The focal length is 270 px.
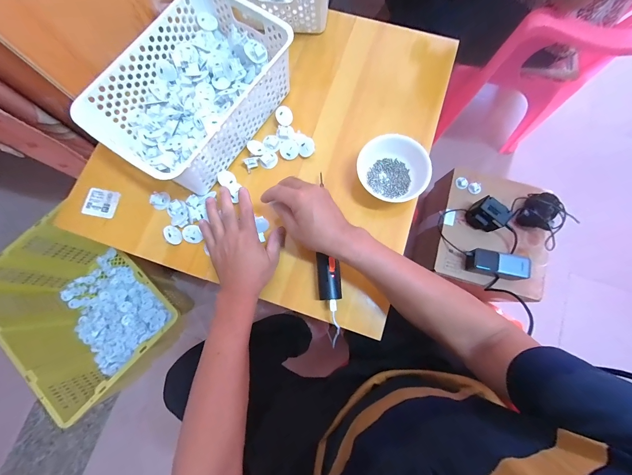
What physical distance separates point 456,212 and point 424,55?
396 mm

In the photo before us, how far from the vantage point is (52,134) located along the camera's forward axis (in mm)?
568

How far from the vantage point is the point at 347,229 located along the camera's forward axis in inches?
14.36

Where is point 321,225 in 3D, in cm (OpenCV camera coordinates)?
(0.8, -1.5, 35.4)

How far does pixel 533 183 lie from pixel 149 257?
228.0cm

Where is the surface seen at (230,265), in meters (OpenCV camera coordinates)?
(-0.125, 0.041, 0.398)

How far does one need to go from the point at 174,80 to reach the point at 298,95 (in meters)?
0.223

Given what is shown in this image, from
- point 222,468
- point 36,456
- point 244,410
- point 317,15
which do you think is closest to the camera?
point 222,468

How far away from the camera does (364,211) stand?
0.470m

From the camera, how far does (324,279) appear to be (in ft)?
1.372

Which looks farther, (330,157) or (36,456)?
(36,456)

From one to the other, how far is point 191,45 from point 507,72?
0.753 meters

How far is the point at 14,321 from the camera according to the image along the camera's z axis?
771 mm

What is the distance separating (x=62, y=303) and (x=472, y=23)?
1.545 meters

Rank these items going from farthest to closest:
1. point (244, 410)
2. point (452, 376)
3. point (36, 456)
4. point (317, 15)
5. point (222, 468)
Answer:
point (36, 456), point (317, 15), point (452, 376), point (244, 410), point (222, 468)

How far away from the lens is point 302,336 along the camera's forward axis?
0.744 meters

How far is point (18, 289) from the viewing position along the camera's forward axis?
2.616 feet

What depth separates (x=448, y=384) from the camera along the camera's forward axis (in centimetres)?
43.2

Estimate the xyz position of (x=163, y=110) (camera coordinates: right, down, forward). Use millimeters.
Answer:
(-264, -219, 472)

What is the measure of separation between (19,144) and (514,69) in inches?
44.92

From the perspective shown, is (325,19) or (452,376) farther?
(325,19)

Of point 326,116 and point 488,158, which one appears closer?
point 326,116

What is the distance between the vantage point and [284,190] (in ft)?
1.197
